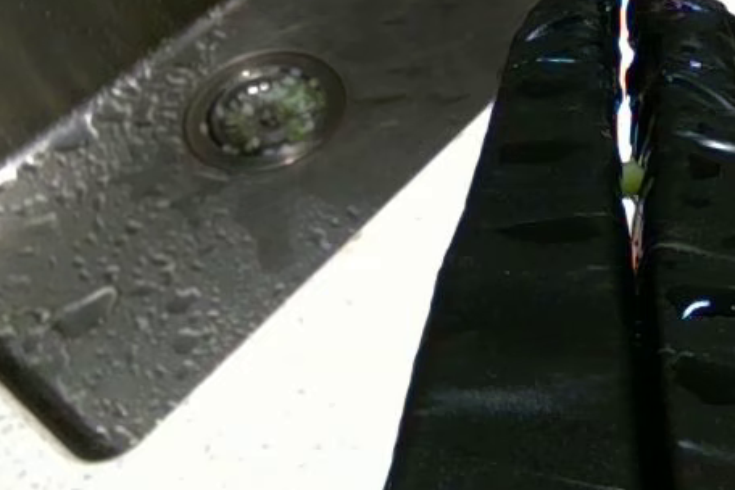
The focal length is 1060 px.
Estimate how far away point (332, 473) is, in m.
0.334
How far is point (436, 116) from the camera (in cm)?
74.0
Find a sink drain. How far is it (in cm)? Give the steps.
Pixel: (269, 102)
Endpoints: (186, 111), (340, 111)
Span in the image = 340 − 186 = 154 px
Real span ≈ 11.3 cm
Depth = focal length × real span ÷ span in the image = 1060 × 11.3 ÷ 154 = 77.8 cm
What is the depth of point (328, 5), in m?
0.822
